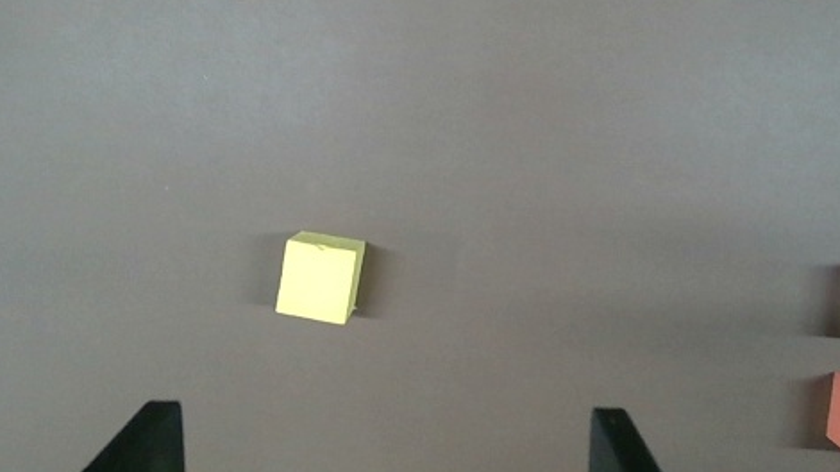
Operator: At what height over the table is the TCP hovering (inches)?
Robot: around 18.3 inches
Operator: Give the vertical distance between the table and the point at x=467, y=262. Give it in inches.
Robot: around 0.0 inches
